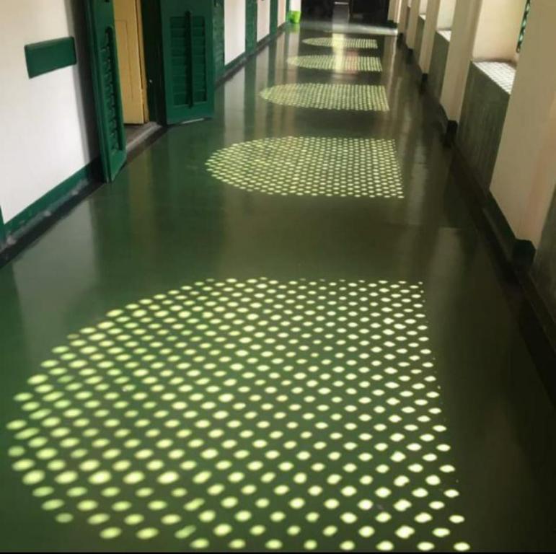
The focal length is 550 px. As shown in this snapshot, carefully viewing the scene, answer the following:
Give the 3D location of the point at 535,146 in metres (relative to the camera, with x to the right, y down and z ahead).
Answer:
(1.41, -0.71, 3.03)

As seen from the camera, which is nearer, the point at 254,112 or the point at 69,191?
the point at 69,191

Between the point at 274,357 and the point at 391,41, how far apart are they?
12.5 metres

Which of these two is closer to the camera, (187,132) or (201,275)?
(201,275)

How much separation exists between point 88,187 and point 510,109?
3028 mm

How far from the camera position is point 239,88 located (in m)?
7.73

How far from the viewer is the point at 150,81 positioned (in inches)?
219

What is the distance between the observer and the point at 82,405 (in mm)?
2148

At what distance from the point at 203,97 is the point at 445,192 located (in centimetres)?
292

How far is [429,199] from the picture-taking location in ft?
14.0

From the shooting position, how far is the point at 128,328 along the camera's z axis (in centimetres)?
260

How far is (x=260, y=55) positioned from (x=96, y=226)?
7.79 m

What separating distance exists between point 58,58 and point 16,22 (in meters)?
0.47

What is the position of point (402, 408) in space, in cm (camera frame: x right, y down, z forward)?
(49, 52, 220)

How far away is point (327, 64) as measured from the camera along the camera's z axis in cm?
972

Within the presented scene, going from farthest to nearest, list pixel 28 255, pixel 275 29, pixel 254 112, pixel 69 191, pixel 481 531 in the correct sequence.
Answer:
pixel 275 29, pixel 254 112, pixel 69 191, pixel 28 255, pixel 481 531

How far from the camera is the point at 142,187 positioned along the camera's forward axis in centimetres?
424

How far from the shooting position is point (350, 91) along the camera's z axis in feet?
25.4

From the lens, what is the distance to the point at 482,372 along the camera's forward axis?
7.88 feet

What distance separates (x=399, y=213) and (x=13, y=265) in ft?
8.32

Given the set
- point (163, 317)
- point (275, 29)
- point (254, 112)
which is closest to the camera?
point (163, 317)

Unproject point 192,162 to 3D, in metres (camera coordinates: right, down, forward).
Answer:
(-0.74, -0.99, 4.80)

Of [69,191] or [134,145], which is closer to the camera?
[69,191]
